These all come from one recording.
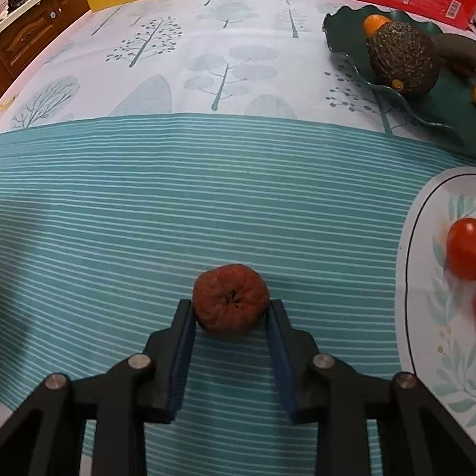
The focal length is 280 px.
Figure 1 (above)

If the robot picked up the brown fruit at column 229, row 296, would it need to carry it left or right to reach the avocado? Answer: right
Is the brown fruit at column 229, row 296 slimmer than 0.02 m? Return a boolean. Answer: False
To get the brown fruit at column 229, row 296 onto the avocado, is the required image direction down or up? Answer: up
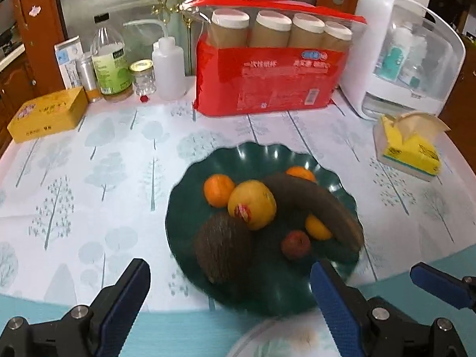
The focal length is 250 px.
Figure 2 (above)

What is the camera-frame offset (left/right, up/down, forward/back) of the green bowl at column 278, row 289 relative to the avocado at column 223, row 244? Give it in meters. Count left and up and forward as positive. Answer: -0.060, -0.057, 0.024
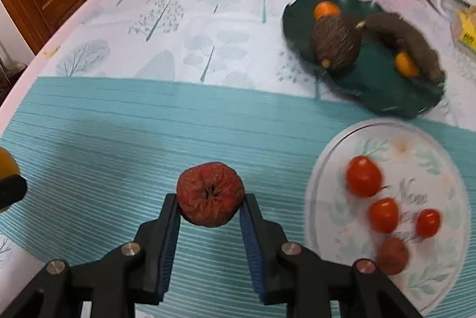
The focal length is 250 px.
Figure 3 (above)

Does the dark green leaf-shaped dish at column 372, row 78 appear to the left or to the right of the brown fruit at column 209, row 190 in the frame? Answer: right
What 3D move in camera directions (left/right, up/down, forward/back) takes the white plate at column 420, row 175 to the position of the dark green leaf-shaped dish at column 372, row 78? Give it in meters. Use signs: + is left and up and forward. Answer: 0.019, 0.107, 0.063
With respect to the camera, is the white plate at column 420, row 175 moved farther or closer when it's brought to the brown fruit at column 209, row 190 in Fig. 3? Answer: closer
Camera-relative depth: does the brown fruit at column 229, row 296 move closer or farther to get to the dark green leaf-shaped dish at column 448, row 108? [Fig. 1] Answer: farther
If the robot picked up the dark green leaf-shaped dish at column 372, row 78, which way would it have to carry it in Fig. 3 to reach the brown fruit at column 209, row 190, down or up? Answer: down
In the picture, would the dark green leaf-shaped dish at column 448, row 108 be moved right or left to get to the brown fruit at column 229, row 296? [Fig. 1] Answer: left
